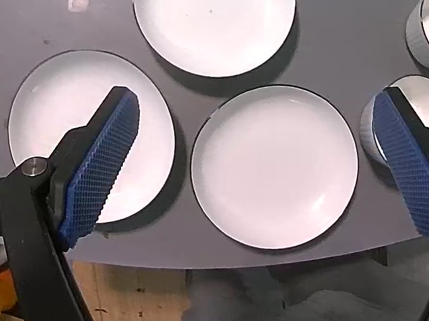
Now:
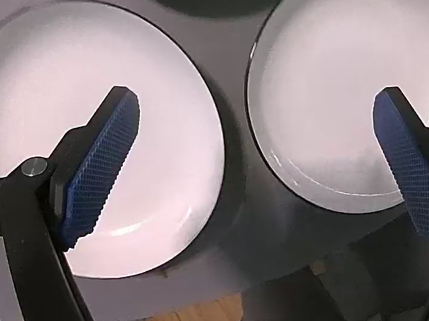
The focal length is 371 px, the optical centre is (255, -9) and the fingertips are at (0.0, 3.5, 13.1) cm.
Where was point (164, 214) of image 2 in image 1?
[122, 197]
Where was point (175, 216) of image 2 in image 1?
[125, 198]
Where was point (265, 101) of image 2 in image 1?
[205, 160]
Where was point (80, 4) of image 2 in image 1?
[116, 58]
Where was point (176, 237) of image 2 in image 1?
[124, 213]
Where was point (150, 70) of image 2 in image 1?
[148, 111]
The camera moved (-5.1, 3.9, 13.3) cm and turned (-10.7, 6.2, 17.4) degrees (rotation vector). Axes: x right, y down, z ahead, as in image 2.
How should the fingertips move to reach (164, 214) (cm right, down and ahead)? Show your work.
In image 1: (122, 197)
Lens distortion: too large to triangulate
Estimated depth: about 19.9 cm
Right of the camera: about -5.7 cm
Down from the camera: about 14.2 cm
Offset = (right, down, depth) - fingertips = (-5.7, 14.2, 19.9) - (0.0, 3.5, 13.1) = (-5.7, 10.7, 6.8) cm
Between the fingers? no
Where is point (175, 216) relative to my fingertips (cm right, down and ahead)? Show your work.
In image 1: (125, 198)
Lens distortion: too large to triangulate
Estimated depth: about 19.9 cm
Right of the camera: about -5.0 cm
Down from the camera: about 14.2 cm
Offset = (right, down, depth) - fingertips = (-5.0, 14.2, 19.9) - (0.0, 3.5, 13.1) = (-5.0, 10.7, 6.8) cm
Between the fingers? no
